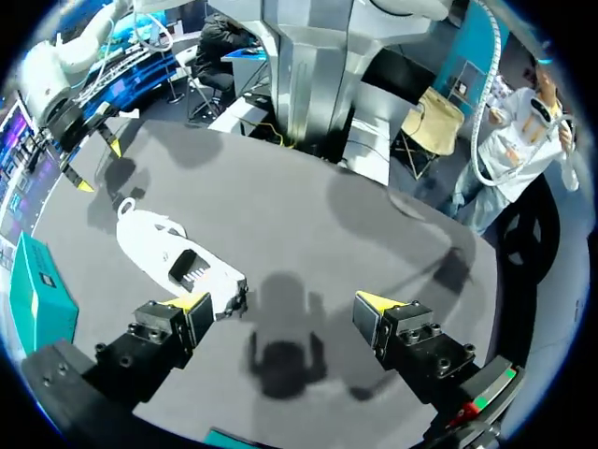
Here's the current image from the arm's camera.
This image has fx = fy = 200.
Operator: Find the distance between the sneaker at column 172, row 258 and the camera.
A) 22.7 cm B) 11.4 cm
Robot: A
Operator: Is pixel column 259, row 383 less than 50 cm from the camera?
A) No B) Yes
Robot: B
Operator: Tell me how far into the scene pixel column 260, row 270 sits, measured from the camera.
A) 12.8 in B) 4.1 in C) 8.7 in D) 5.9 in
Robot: A
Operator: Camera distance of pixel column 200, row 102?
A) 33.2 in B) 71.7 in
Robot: B
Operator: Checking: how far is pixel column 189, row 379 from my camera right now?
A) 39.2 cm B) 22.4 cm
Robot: B
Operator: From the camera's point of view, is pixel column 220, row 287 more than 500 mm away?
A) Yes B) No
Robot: B
